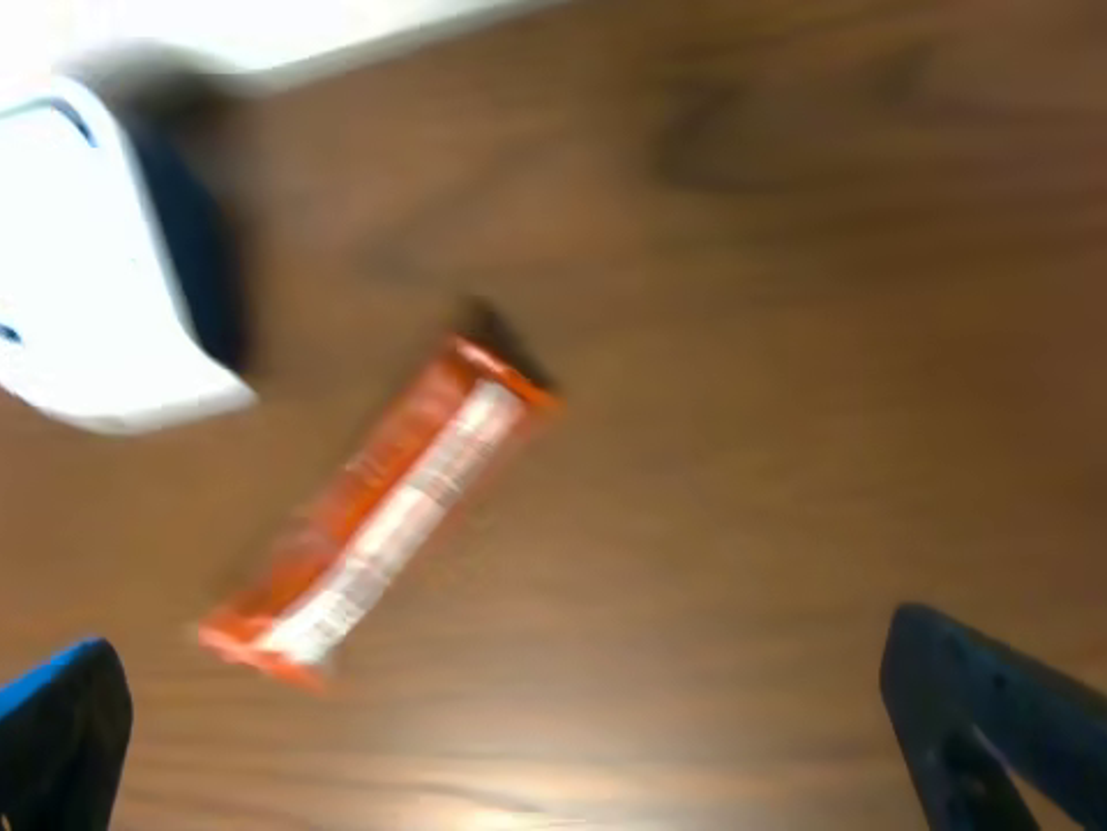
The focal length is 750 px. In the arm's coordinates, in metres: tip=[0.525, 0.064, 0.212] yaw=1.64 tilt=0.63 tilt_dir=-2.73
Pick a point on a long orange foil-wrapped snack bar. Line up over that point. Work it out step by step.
Long orange foil-wrapped snack bar: pixel (379, 520)
Spot straight below the gripper: (616, 580)
Error right in the image ~ -0.103 m
Error up in the image ~ 0.024 m
Image right, in the arm's axes = (cos(yaw), sin(yaw)) = (cos(1.64), sin(1.64)) = (-0.069, 0.998)
Image up, in the arm's axes = (-sin(yaw), cos(yaw)) = (-0.998, -0.069)
Move = error right * image right + error up * image up = -0.103 * (-0.069, 0.998) + 0.024 * (-0.998, -0.069) = (-0.017, -0.104) m
New position = tip + move = (0.525, 0.064) + (-0.017, -0.104) = (0.508, -0.040) m
Distance to move = sqrt((-0.017)**2 + (-0.104)**2) = 0.105 m
Already lined up (within 0.02 m)? 0.105 >= 0.02, so no
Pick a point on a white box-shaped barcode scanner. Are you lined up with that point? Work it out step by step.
White box-shaped barcode scanner: pixel (79, 255)
Spot straight below the gripper: (616, 580)
Error right in the image ~ -0.196 m
Error up in the image ~ 0.124 m
Image right, in the arm's axes = (cos(yaw), sin(yaw)) = (cos(1.64), sin(1.64)) = (-0.069, 0.998)
Image up, in the arm's axes = (-sin(yaw), cos(yaw)) = (-0.998, -0.069)
Move = error right * image right + error up * image up = -0.196 * (-0.069, 0.998) + 0.124 * (-0.998, -0.069) = (-0.110, -0.204) m
New position = tip + move = (0.525, 0.064) + (-0.110, -0.204) = (0.415, -0.140) m
Distance to move = sqrt((-0.110)**2 + (-0.204)**2) = 0.232 m
Lined up (within 0.02 m)? 0.232 >= 0.02, so no
